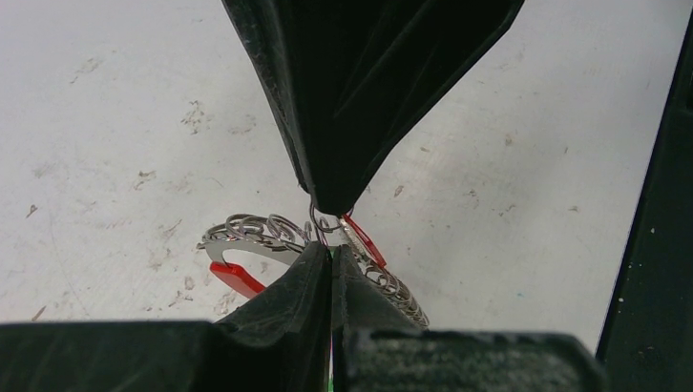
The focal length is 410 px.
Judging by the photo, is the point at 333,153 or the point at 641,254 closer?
the point at 333,153

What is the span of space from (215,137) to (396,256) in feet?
0.607

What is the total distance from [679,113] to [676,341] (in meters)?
0.180

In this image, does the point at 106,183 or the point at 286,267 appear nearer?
the point at 286,267

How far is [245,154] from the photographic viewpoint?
1.122ft

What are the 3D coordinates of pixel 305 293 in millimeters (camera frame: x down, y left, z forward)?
(22, 9, 95)

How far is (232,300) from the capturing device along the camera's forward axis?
285mm

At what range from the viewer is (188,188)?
333 mm

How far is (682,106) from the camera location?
0.324 meters

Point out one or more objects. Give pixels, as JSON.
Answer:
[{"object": "keyring", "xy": [259, 229]}]

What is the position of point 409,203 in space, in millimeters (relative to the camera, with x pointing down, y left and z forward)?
(6, -47, 308)

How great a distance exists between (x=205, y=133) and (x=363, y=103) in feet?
0.912

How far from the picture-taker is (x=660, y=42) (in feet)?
1.172

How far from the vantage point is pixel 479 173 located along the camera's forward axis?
315 millimetres

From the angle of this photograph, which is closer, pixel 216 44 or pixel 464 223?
pixel 464 223

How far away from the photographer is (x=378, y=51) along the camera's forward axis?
0.103 m

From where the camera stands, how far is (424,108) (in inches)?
4.64

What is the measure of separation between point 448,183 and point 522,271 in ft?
0.268
